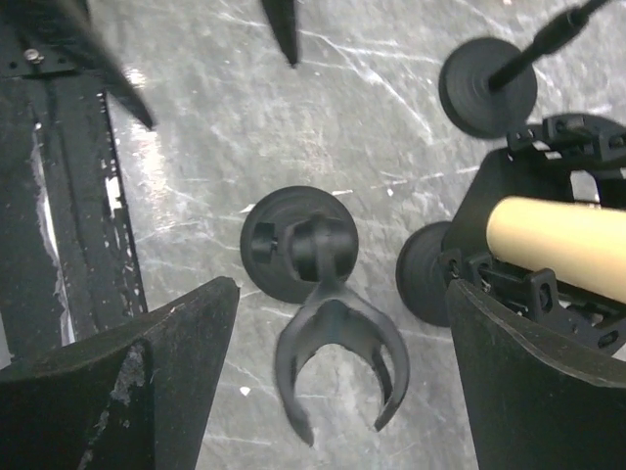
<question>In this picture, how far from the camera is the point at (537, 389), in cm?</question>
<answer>7.1 cm</answer>
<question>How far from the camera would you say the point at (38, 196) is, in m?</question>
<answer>0.413 m</answer>
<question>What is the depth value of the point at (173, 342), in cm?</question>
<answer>10.2 cm</answer>
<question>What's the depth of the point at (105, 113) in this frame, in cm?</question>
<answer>42.2 cm</answer>
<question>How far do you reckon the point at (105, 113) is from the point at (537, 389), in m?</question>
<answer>0.447 m</answer>
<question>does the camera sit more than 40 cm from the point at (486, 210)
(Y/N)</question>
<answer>N</answer>
